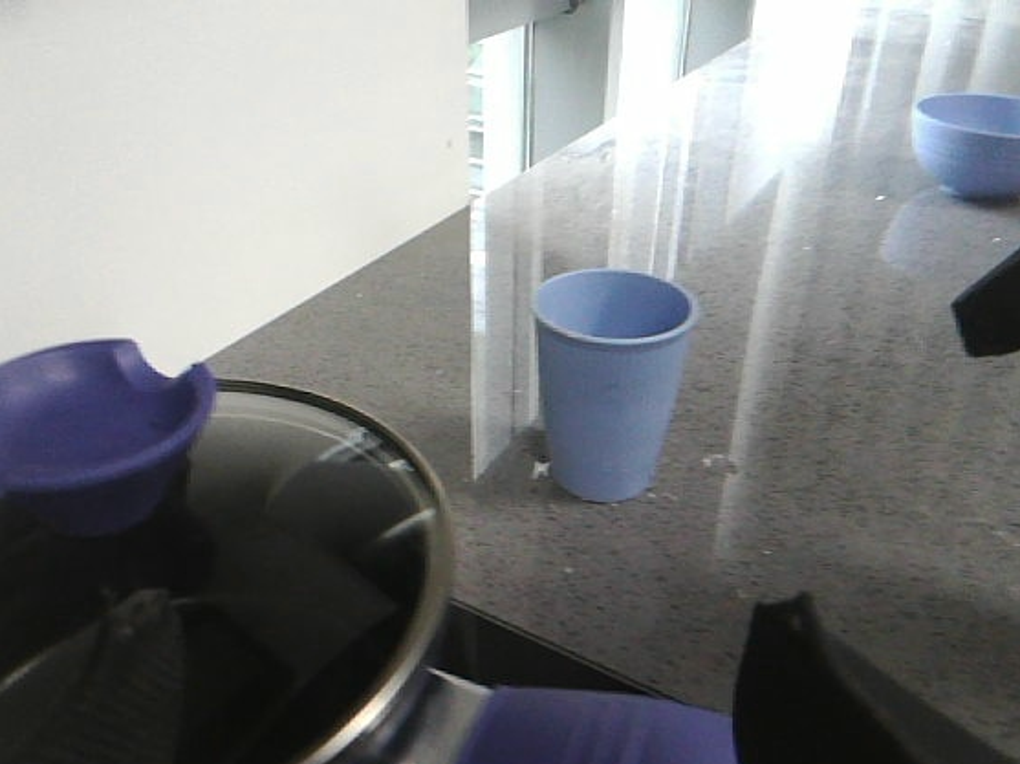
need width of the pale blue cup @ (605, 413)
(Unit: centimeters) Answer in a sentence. The true width of the pale blue cup @ (605, 413) is 7.0 centimeters.
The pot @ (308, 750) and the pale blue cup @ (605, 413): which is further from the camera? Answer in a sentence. In terms of distance to the camera, between the pot @ (308, 750) and the pale blue cup @ (605, 413) the larger belongs to the pale blue cup.
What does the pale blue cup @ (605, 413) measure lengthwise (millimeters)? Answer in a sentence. The true length of the pale blue cup @ (605, 413), not its pixel size, is 121 millimeters.
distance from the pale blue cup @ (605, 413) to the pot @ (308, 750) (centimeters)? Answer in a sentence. The pale blue cup @ (605, 413) and the pot @ (308, 750) are 29.2 centimeters apart.
